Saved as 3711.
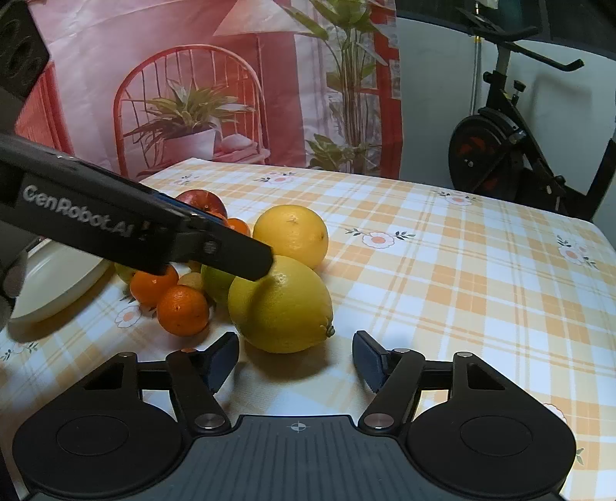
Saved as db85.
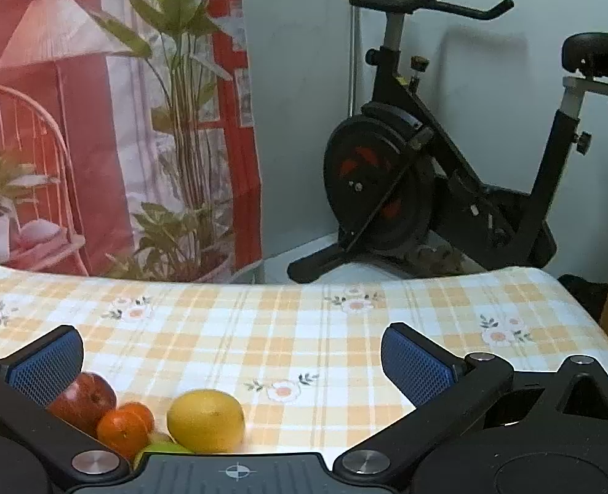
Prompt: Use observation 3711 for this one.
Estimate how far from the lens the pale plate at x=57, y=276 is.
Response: approx. 271 mm

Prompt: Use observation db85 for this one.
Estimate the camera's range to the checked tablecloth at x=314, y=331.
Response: approx. 497 mm

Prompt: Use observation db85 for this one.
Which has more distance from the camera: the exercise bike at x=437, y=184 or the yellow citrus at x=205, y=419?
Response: the exercise bike

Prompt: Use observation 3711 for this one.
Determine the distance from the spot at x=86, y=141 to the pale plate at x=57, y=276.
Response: approx. 489 mm

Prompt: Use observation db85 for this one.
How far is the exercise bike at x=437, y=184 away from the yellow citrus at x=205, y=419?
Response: approx. 1152 mm

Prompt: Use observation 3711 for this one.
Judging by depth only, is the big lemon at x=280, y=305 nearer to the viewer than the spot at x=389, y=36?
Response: yes

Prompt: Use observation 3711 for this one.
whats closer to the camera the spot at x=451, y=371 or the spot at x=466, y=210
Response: the spot at x=451, y=371

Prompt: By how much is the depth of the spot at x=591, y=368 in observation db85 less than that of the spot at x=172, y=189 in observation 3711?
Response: 386 mm

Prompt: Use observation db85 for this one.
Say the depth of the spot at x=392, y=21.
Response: approx. 1213 mm

